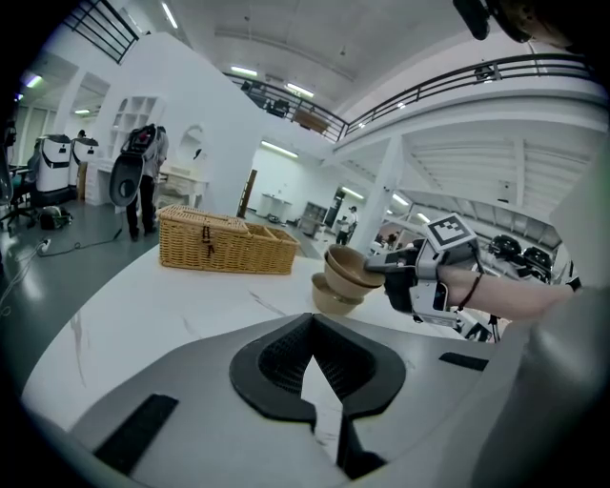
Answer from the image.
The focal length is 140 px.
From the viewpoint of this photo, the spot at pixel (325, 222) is 557.2 cm away.
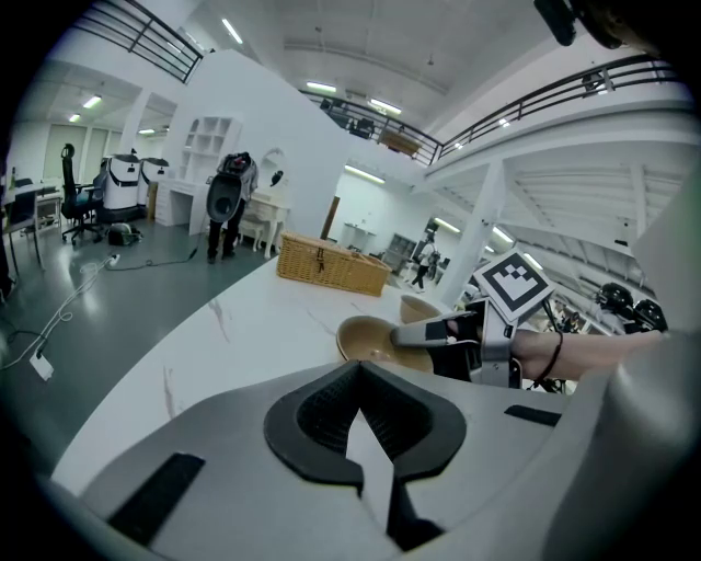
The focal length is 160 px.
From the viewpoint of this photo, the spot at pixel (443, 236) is 489.3 cm away.
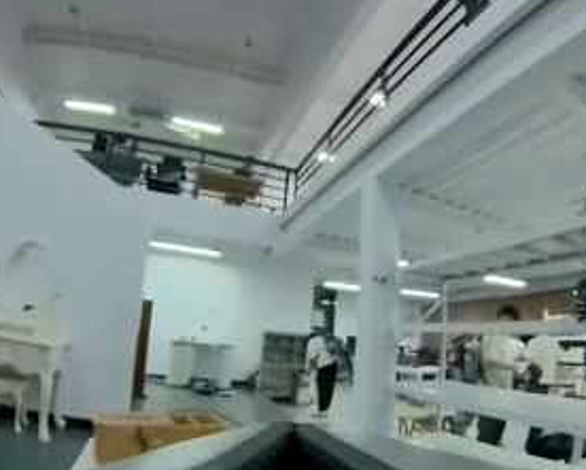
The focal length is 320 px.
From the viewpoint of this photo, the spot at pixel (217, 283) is 552.5 cm away.
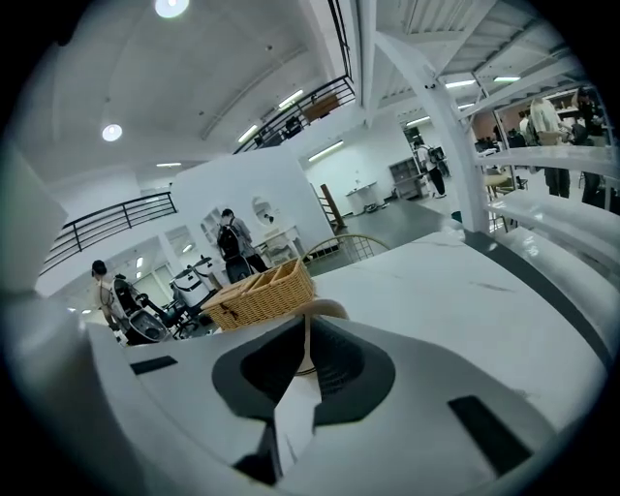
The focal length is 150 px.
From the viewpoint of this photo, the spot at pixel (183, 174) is 298.3 cm away.
